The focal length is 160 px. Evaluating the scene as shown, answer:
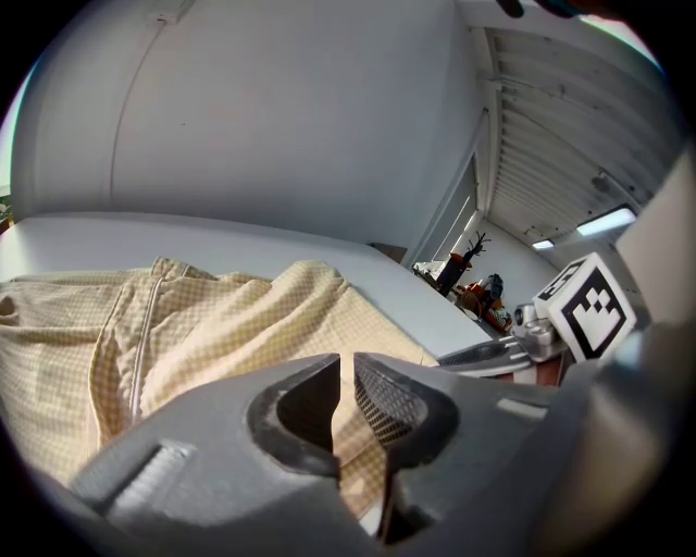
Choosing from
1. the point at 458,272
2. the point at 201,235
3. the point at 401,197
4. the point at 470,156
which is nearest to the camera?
the point at 201,235

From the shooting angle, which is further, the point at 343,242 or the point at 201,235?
the point at 343,242

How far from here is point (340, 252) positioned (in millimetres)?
464

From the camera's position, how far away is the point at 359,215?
2.501 feet

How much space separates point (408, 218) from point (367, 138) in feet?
2.25

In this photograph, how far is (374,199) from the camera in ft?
2.50

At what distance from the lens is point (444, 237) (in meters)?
2.76

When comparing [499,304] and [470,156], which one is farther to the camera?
[499,304]

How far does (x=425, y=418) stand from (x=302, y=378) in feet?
0.18

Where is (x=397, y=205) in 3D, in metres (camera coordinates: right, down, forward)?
(0.302, -0.424, 0.917)

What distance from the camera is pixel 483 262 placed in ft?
13.13

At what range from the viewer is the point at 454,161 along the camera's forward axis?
1.08 meters

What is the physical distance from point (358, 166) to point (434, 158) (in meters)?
0.70

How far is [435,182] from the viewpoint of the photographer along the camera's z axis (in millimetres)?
1062

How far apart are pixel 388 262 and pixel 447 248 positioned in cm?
374.8

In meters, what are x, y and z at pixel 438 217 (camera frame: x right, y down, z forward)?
(0.887, -0.568, 1.421)

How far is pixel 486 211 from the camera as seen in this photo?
358.0 centimetres

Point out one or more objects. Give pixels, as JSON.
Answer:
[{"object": "checked cloth", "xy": [216, 317]}]
